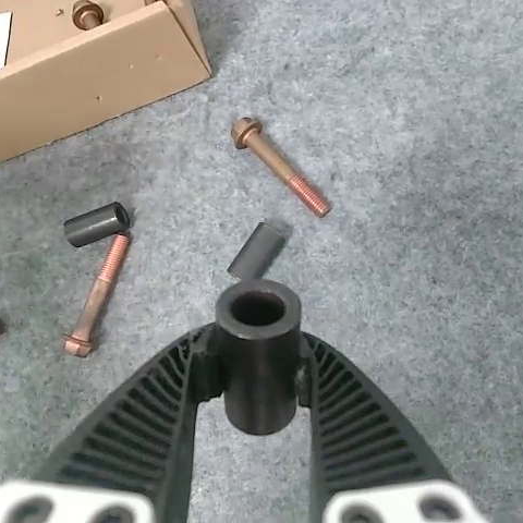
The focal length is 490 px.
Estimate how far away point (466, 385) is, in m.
0.251
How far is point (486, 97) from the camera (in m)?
0.279
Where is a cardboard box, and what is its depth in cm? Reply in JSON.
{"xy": [70, 78], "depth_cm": 27.6}
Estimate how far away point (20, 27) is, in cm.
35.1
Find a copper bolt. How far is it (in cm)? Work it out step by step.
Pixel: (246, 130)
Opposite edges: (236, 121), (317, 215)
Size in the image = √((317 − 236)² + (215 − 121)²) = 124 px
Actual size ≈ 7.4 cm
Depth = focal length × actual size / size in the image = 490 × 7.4 / 124 = 29.2 cm
